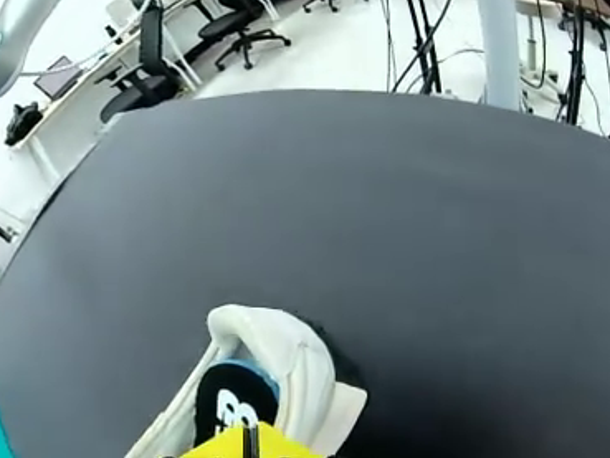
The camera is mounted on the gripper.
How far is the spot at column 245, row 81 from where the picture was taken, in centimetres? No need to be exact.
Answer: 251 cm
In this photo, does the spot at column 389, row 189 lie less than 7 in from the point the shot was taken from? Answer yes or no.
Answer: no
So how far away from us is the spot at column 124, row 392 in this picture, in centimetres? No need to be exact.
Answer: 29 cm
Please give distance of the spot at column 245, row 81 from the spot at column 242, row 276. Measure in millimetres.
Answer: 2511 mm
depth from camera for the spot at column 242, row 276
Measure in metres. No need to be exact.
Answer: 0.33 m
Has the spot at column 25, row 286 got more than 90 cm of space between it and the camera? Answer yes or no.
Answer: no
